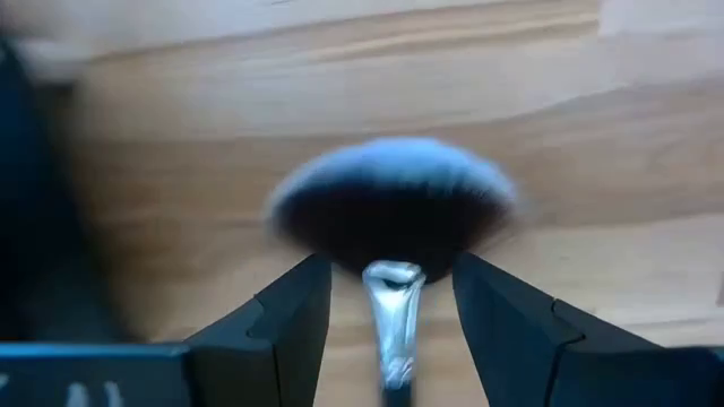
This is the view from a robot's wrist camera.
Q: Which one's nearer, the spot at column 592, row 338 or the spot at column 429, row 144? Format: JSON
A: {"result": "spot at column 592, row 338"}
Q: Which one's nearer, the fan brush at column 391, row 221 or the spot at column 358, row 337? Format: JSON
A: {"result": "fan brush at column 391, row 221"}
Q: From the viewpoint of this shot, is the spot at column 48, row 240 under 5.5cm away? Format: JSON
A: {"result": false}
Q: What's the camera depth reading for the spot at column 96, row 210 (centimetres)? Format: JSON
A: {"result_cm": 12.4}
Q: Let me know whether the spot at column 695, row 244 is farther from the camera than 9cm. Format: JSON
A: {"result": true}
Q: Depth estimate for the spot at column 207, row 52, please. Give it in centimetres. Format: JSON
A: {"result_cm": 10.6}
